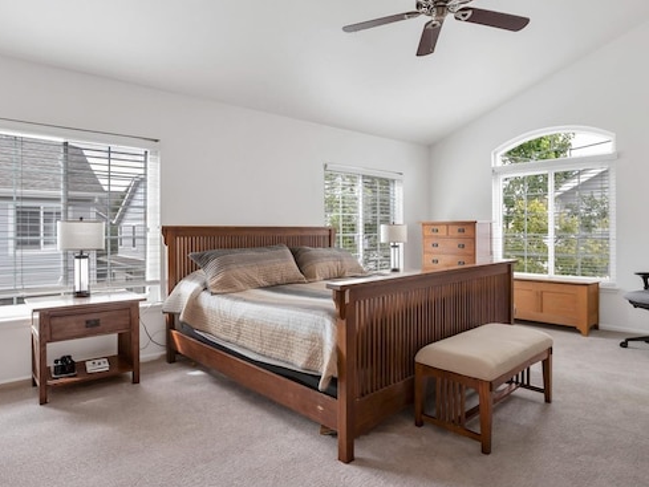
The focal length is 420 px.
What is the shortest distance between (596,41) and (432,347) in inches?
172

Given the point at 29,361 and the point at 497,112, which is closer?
the point at 29,361

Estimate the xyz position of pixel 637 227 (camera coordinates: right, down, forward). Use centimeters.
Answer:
(351, -18, 464)

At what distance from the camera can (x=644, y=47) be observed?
14.7 feet

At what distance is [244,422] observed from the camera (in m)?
2.63

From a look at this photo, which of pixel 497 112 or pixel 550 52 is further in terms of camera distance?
pixel 497 112

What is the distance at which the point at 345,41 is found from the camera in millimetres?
3714

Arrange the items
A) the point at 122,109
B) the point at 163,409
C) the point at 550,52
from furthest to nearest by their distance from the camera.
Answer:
1. the point at 550,52
2. the point at 122,109
3. the point at 163,409

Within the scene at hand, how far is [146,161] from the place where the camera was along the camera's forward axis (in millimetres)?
3891

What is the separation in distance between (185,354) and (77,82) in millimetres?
2437

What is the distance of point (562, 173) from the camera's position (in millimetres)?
5241

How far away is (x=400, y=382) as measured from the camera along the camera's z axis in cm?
255

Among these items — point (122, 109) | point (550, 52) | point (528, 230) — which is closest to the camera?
point (122, 109)

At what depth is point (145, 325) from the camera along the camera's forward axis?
3831 millimetres

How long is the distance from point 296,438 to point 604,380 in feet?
8.13

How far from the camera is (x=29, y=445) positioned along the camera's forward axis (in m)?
2.38

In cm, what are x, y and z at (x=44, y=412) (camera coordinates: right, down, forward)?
(-184, 110, 281)

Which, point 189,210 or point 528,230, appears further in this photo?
point 528,230

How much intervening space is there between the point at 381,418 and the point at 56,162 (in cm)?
319

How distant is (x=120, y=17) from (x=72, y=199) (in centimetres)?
152

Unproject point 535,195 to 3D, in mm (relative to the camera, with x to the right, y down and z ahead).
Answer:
(2808, -641, 5503)

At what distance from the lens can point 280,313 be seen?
258cm

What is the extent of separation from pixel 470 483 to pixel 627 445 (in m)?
1.01
